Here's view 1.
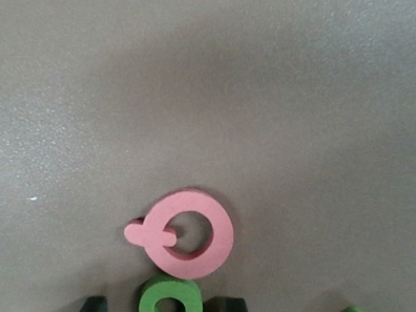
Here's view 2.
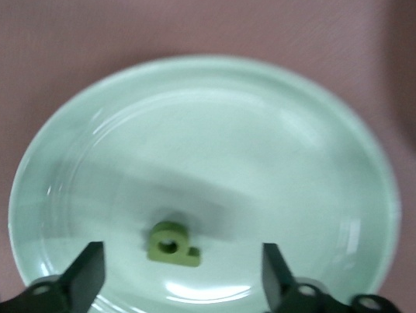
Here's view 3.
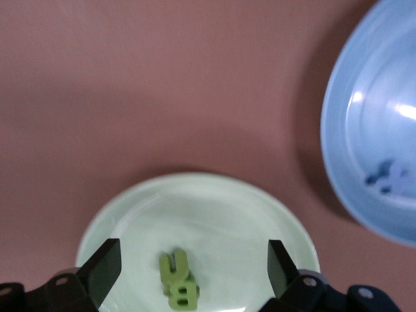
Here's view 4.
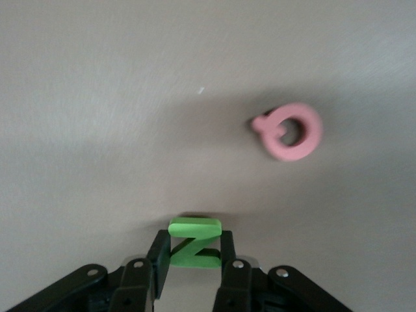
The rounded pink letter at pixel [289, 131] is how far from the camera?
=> around 15 cm
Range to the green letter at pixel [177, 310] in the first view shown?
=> around 16 cm
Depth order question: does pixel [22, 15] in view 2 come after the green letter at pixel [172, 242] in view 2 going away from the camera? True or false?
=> false
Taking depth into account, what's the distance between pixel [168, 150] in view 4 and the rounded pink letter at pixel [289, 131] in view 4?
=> around 8 cm
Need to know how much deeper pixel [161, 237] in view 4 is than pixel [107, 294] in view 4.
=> around 4 cm
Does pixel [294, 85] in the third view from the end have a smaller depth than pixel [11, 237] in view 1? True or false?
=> true
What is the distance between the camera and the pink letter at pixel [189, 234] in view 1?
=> around 15 cm
